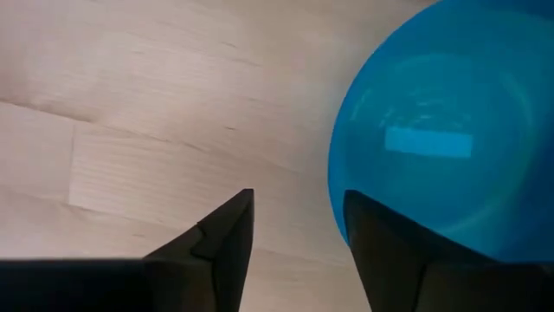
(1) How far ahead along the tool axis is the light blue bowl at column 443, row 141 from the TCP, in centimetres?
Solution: about 3.8cm
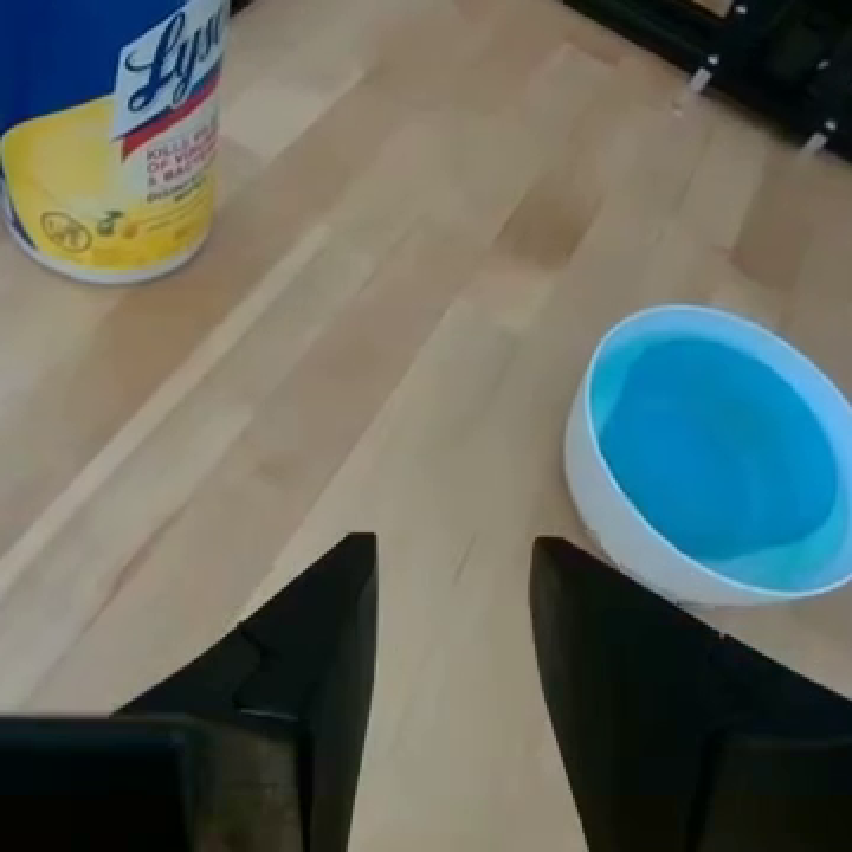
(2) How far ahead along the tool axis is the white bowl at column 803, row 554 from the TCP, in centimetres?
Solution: about 22.5cm
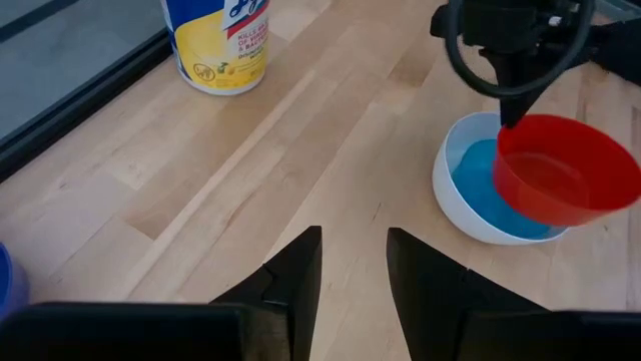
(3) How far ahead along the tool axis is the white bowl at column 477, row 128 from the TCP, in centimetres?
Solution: about 28.3cm
